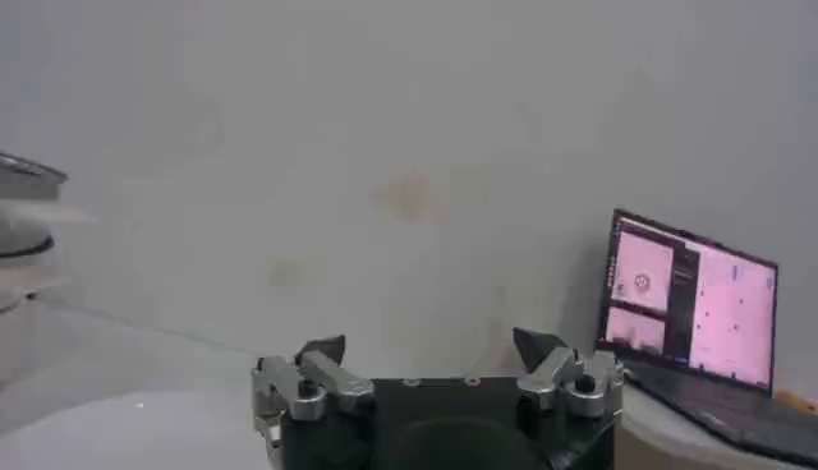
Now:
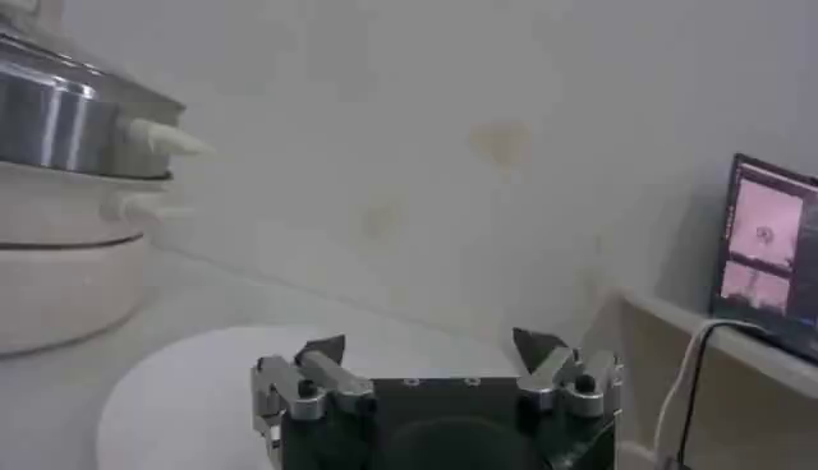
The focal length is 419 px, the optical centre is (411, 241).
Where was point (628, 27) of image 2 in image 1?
[518, 95]
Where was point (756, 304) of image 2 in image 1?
[636, 346]
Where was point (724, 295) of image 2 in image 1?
[608, 339]
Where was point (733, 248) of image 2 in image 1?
[615, 295]
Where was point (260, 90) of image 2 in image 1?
[168, 147]
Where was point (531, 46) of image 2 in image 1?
[431, 110]
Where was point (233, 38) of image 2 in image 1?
[141, 98]
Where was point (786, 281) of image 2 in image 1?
[662, 323]
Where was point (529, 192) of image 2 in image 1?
[434, 244]
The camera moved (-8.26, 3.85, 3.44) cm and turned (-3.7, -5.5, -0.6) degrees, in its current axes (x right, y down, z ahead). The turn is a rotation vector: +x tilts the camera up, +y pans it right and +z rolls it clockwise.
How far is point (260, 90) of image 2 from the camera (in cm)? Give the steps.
In image 1: (168, 147)
Lens distortion: small
With the camera's turn undone = (168, 147) rotated by (3.7, 5.5, 0.6) degrees = (217, 121)
Disparity in x = 217 - 260 = -43 px
Pixels from centre = 217 - 411 = -194 px
Depth = (focal length * move right - pixels from centre * move ahead) / disparity = (419 * (-8.26) - (-194) * 3.44) / (-43) = (-3460.94 - (-667.36)) / (-43) = -2793.58 / (-43) = 65.0 cm
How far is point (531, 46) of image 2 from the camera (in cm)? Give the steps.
In image 1: (431, 110)
Lens distortion: small
With the camera's turn undone = (431, 110) rotated by (3.7, 5.5, 0.6) degrees = (474, 79)
Disparity in x = 474 - 531 = -57 px
Pixels from centre = 474 - 411 = 63 px
Depth = (focal length * move right - pixels from centre * move ahead) / disparity = (419 * (-8.26) - 63 * 3.44) / (-57) = (-3460.94 - 216.72) / (-57) = -3677.66 / (-57) = 64.5 cm
